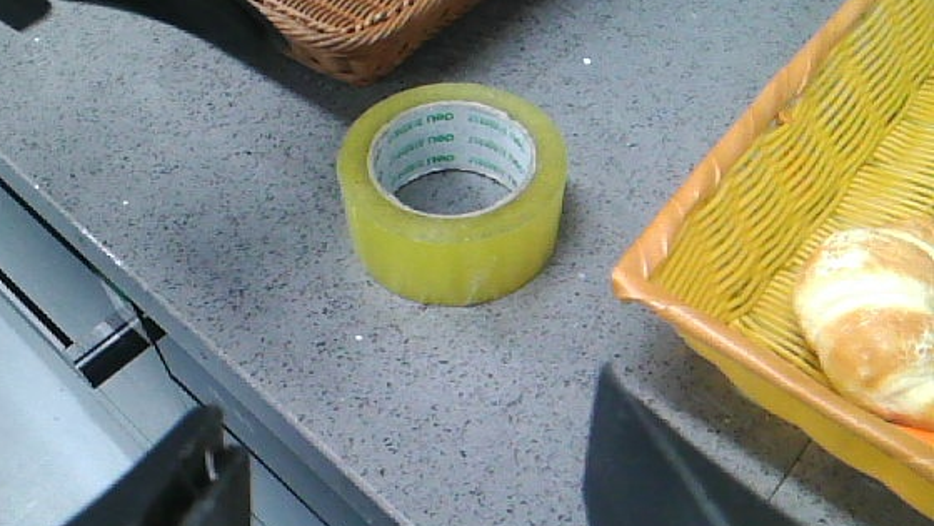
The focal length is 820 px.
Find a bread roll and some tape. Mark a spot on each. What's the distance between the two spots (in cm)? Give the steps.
Bread roll: pixel (864, 288), depth ≈ 31.7 cm
Tape: pixel (472, 257), depth ≈ 36.8 cm
Offset across the image ≈ 14.5 cm
Depth offset = 36.8 - 31.7 = 5.1 cm
Distance = sqrt(offset across the image^2 + depth offset^2) = sqrt(14.5^2 + 5.1^2) = 15.4 cm
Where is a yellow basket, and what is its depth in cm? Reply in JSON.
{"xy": [828, 154], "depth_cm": 40.8}
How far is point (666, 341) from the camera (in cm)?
37.4
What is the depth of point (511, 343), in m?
0.380
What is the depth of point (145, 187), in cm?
46.0
